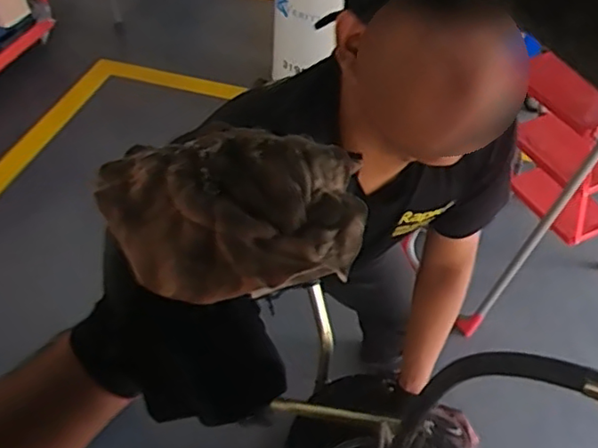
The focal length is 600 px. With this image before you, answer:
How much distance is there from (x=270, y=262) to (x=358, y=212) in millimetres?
71

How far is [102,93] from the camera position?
8.772 feet

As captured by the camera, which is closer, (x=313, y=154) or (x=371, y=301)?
(x=313, y=154)

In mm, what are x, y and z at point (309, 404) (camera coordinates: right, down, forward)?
(19, 335, 1108)

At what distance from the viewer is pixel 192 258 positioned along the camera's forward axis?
35.2cm

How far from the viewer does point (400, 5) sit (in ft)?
1.86

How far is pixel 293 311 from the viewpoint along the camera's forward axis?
152.5 cm

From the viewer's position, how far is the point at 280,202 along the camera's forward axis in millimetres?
381

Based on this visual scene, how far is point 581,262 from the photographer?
2020mm

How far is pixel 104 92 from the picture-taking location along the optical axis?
2.69 metres

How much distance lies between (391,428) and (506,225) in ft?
4.39

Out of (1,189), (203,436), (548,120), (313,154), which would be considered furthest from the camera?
(1,189)

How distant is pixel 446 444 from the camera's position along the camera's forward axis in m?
1.11

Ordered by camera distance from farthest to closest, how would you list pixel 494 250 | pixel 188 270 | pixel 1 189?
pixel 1 189 → pixel 494 250 → pixel 188 270

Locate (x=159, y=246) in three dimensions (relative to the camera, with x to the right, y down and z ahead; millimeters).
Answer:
(-83, 13, 356)

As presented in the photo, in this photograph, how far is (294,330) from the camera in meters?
1.54

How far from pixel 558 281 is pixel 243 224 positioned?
1.94 m

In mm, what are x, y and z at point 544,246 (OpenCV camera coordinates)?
(804, 74, 1964)

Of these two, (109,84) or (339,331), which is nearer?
(339,331)

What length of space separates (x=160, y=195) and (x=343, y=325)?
1.42m

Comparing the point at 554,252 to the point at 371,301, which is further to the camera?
the point at 554,252

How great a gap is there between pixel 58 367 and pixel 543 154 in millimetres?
1638

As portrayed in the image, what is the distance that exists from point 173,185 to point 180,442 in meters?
1.34
